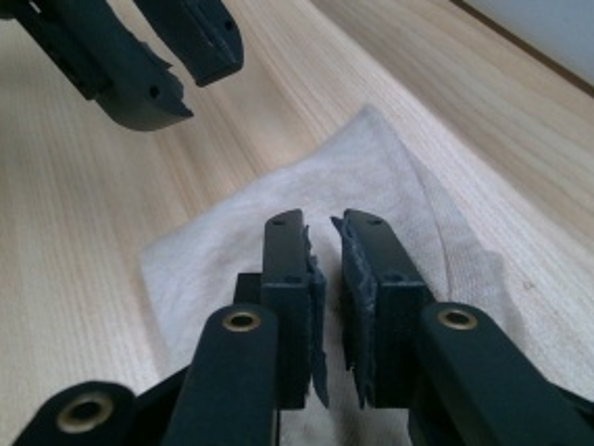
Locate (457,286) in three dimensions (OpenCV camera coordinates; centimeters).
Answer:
(3.8, 1.5, 10.8)

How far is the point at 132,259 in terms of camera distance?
151mm

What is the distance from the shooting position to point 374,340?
7.0 cm

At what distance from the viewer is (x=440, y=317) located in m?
0.066

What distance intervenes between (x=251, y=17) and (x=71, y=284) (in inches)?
5.61

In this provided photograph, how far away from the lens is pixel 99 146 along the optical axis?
182 mm

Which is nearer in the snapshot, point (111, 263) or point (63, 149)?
point (111, 263)

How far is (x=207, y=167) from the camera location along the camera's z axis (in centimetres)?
16.7

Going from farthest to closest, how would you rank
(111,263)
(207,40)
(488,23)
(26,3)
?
(488,23), (111,263), (207,40), (26,3)

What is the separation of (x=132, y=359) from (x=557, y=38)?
0.171 metres

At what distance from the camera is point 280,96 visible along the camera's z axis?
180 mm

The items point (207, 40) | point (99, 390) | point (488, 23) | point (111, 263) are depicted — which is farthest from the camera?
point (488, 23)

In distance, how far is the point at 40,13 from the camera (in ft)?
0.343

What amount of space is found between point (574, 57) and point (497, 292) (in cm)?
8.9

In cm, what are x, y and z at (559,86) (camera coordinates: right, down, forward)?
(9.2, -4.8, 16.0)

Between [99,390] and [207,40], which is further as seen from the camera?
[207,40]

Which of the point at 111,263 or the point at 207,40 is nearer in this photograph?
the point at 207,40

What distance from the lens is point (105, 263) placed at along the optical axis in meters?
0.152

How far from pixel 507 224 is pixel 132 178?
0.131m

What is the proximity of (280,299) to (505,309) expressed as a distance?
77 mm

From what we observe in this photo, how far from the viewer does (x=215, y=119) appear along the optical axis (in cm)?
17.9

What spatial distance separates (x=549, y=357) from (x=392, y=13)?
149 millimetres

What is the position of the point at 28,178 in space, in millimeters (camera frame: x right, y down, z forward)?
(-109, -18, 180)
